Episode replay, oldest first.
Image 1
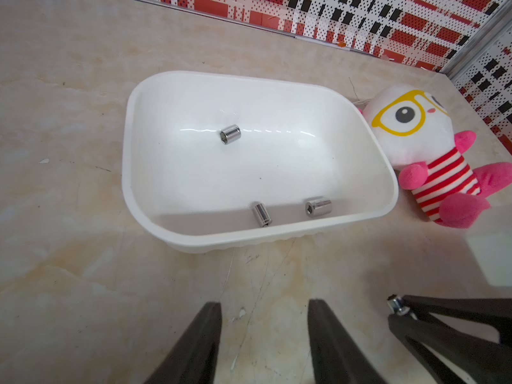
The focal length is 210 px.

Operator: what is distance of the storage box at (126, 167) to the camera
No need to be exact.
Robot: 0.15 metres
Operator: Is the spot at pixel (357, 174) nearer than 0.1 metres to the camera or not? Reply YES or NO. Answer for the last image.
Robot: NO
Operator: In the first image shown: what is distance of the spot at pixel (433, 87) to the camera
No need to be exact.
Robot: 0.51 metres
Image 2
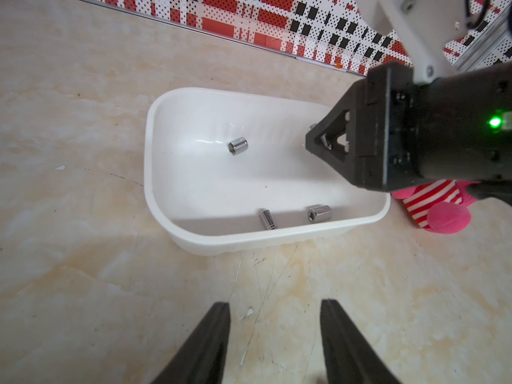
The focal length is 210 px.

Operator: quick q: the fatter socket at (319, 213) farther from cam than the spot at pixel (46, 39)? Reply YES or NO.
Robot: NO
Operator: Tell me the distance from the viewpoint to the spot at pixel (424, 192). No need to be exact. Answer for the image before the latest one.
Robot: 0.27 metres
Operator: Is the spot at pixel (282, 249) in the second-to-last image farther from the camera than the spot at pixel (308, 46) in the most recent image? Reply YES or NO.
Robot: NO
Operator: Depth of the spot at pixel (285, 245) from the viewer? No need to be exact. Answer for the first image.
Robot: 0.23 metres
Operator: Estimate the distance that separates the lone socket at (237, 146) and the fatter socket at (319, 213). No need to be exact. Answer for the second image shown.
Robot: 0.13 metres
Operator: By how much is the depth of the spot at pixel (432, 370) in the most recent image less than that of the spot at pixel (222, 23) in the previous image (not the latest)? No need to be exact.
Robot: 0.19 metres
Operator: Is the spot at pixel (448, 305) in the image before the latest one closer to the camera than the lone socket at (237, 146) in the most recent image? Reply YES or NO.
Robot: YES
